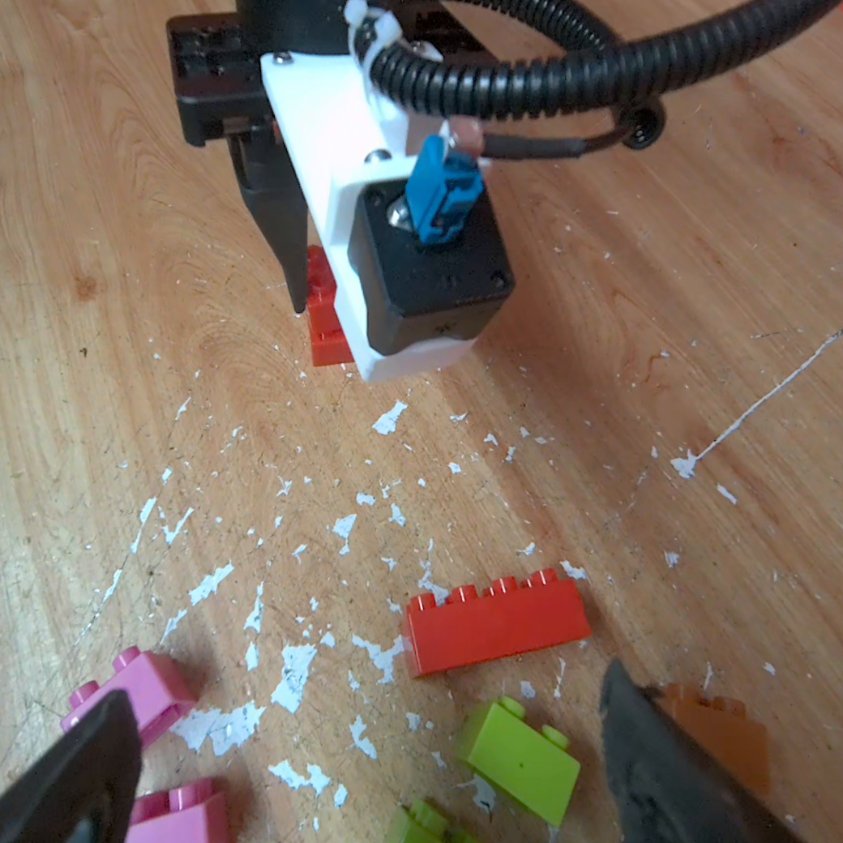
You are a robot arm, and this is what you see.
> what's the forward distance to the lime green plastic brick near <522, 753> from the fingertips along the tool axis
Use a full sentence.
Measured along the approach axis, the fingertips are short of the lime green plastic brick near <522, 753> by 0.050 m.
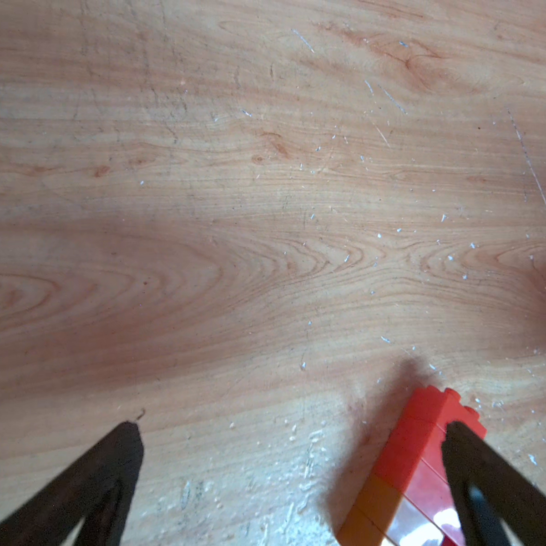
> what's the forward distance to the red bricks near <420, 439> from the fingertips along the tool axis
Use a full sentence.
Measured along the approach axis, the fingertips are short of the red bricks near <420, 439> by 0.049 m.
